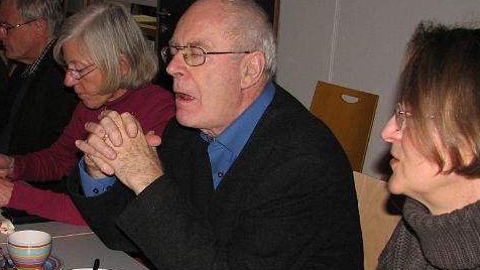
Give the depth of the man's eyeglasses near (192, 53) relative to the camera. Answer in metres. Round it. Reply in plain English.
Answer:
Somewhere near 2.2 meters.
